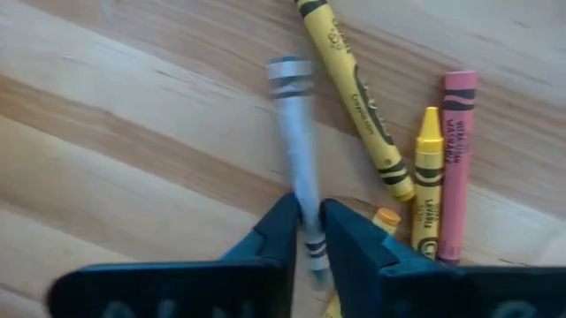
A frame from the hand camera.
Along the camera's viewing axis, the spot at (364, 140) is 9 centimeters out.
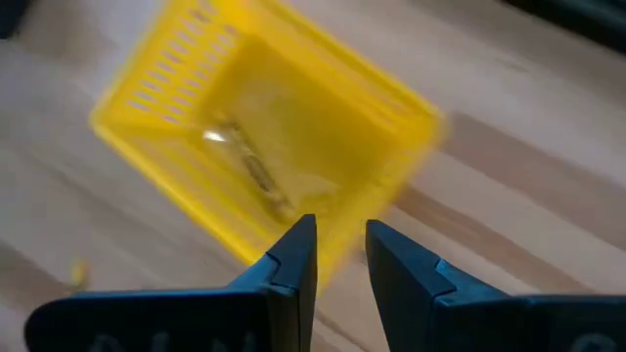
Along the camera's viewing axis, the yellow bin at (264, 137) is 21 centimeters out.
